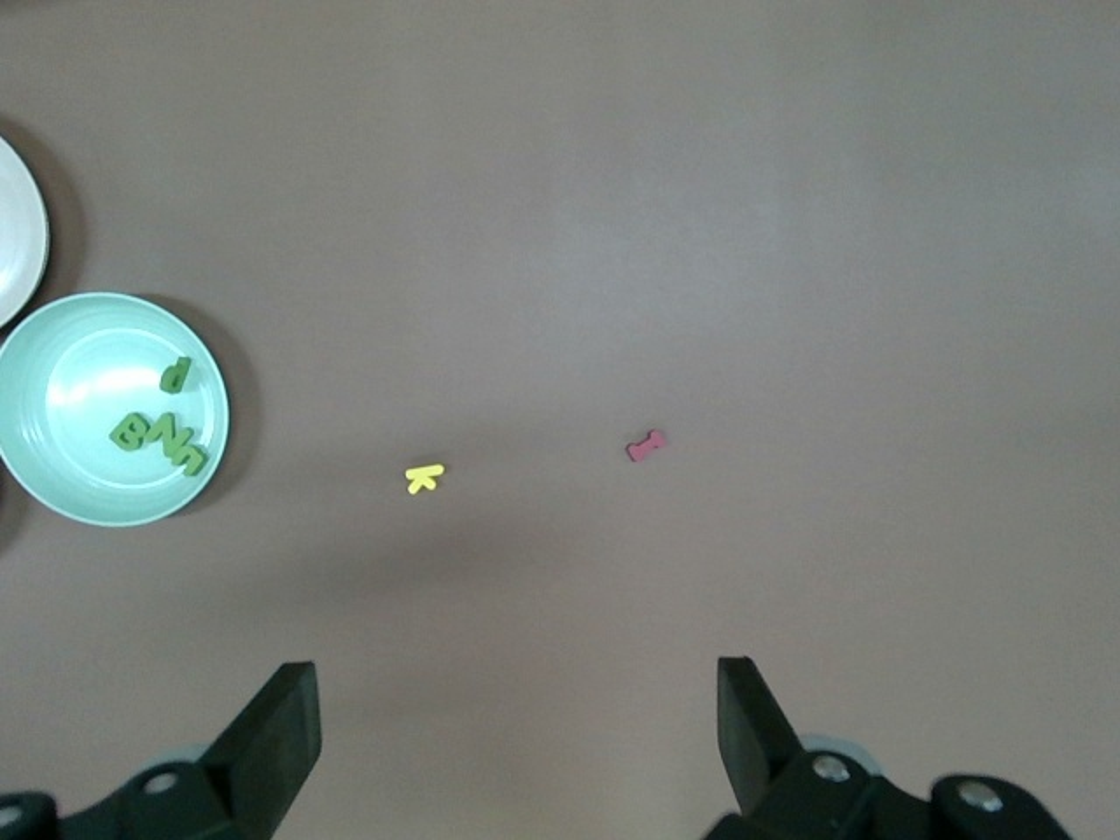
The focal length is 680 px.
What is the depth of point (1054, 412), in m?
0.62
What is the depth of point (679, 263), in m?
0.59
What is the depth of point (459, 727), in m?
0.64
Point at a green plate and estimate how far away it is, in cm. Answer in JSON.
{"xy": [83, 366], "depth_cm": 58.1}
